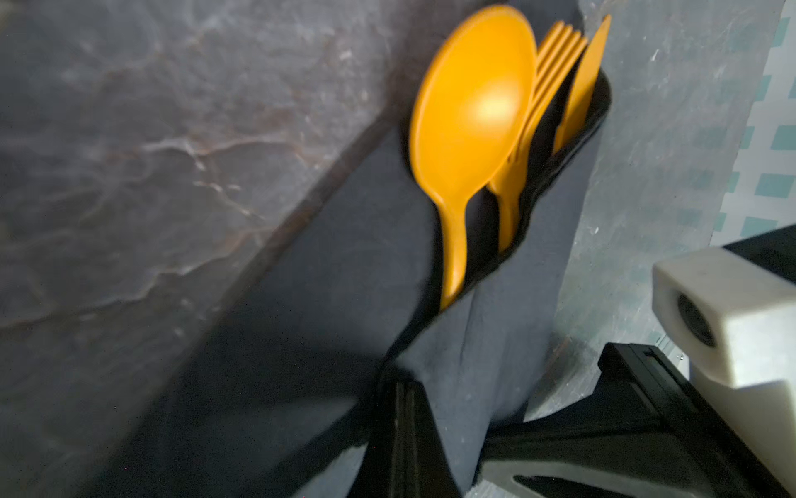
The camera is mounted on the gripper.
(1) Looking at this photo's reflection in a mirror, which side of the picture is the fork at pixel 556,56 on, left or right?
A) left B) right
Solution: A)
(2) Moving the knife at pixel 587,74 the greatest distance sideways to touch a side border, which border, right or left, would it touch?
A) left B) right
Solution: A)
